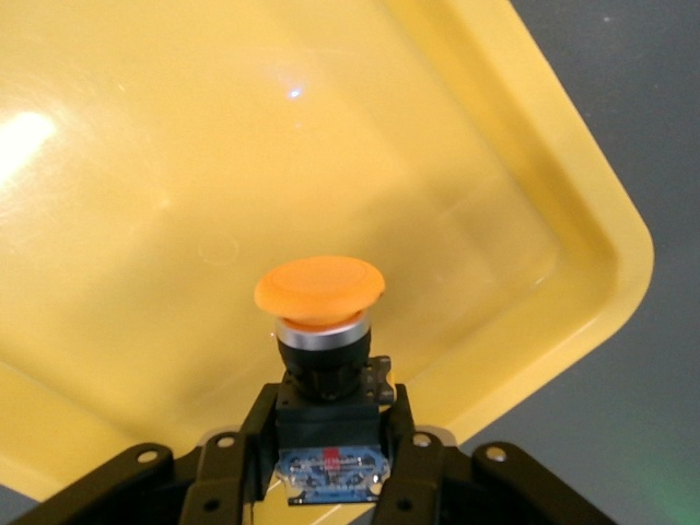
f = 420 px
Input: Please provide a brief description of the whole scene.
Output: A shallow yellow tray with rounded corners fills most of the view, and bright reflections are visible on its surface. In the foreground, a black gripper mechanism surrounds a central fitting with a silver ring and an orange, rounded tip. A small blue circuit board is visible at the bottom.
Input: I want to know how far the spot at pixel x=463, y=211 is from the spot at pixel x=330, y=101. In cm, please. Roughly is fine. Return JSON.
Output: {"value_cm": 7}
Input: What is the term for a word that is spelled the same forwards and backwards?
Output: Such a word is called a palindrome.
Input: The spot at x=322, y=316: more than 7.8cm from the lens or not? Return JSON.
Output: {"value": true}
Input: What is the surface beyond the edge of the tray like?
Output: It is a plain, dark grey surface.
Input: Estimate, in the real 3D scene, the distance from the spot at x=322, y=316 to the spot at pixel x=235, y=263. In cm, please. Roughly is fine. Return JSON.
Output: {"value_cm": 7}
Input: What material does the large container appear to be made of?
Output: It appears to be made of smooth, slightly glossy plastic.
